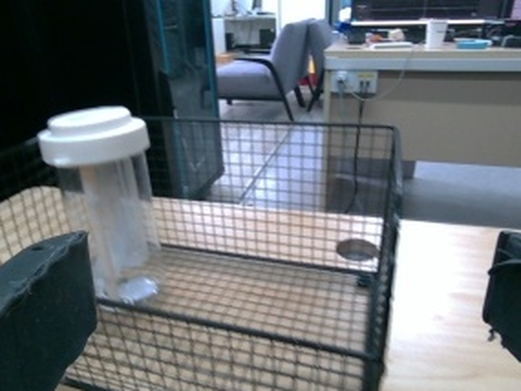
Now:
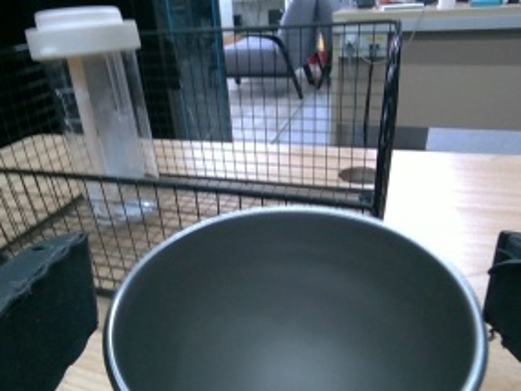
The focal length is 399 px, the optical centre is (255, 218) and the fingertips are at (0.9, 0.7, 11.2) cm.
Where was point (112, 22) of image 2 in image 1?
[124, 130]
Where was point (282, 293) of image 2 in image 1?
out of view
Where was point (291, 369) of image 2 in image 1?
out of view
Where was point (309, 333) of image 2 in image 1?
out of view
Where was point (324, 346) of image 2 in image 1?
out of view
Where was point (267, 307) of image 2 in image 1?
out of view
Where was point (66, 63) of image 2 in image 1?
[78, 169]
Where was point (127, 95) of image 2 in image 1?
[134, 190]
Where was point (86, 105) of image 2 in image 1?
[95, 207]
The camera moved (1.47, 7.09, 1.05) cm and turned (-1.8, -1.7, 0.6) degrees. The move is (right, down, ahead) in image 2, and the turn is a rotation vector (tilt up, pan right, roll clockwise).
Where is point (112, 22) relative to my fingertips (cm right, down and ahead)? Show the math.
In image 1: (124, 130)
Lens distortion: small
With the camera's turn undone = (124, 130) rotated by (1.8, 1.7, -0.6) degrees = (135, 119)
Disparity in y = 119 − 22 = 97 px
Pixels from centre = 119 − 218 = -99 px
Depth = (focal length × move down − pixels from centre × move ahead) / disparity = (399 × 7.09 − (-99) × 1.05) / 97 = (2828.91 − (-103.95)) / 97 = 2932.86 / 97 = 30.2 cm
Right of the camera ≈ -10.9 cm
Down from the camera ≈ -15.0 cm
Offset = (right, down, depth) − fingertips = (-10.9, -15.0, 30.2) − (0.9, 0.7, 11.2) = (-11.8, -15.7, 19.0) cm
Between the fingers? no
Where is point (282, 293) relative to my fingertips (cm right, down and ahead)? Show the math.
In image 1: out of view, so can't triangulate
Depth ≈ 15.5 cm
Right of the camera = (x − centre x) × depth / focal length = (282 − 255) × 15.5 / 399 = 1.0 cm
Down from the camera = (y − centre y) × depth / focal length = (293 − 218) × 15.5 / 399 = 2.9 cm
Offset = (right, down, depth) − fingertips = (1.0, 2.9, 15.5) − (0.9, 0.7, 11.2) = (0.1, 2.2, 4.3) cm
Between the fingers? no
